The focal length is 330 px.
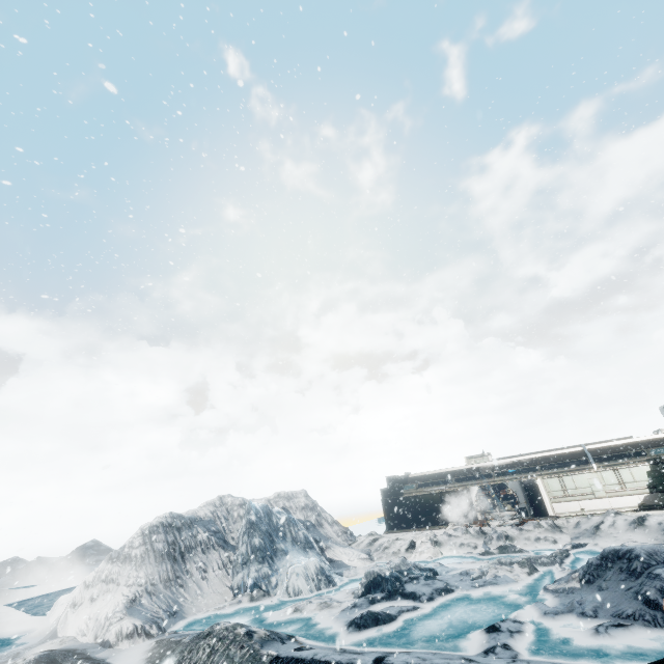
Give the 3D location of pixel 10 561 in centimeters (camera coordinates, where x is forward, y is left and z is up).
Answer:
(5491, 5310, -3801)

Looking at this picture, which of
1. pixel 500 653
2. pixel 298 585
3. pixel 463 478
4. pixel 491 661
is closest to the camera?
pixel 491 661

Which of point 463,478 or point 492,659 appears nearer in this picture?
point 492,659

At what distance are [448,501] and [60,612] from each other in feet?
92.5

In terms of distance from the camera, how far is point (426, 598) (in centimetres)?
1471

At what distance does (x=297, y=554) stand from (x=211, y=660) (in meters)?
12.7

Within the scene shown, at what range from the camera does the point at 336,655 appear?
10430mm

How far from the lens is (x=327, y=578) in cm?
1944

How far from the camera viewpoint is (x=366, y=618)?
1295 centimetres

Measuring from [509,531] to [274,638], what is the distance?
18.8 meters

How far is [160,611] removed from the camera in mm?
17000

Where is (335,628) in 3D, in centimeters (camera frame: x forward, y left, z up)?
(1338, -15, -1193)

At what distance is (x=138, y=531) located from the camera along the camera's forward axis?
20.8 m

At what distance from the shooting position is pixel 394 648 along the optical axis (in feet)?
36.4

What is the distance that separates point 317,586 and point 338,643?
7642 mm

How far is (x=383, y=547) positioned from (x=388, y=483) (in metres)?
9.80

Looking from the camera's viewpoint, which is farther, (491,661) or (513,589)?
(513,589)

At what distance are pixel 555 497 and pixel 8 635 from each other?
36.9 metres

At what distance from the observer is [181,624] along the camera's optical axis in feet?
54.9

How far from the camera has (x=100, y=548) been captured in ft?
143

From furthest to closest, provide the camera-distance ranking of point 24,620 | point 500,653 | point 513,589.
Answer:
1. point 24,620
2. point 513,589
3. point 500,653

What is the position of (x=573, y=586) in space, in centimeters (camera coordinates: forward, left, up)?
(1301, -945, -998)

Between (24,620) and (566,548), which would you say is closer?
(566,548)
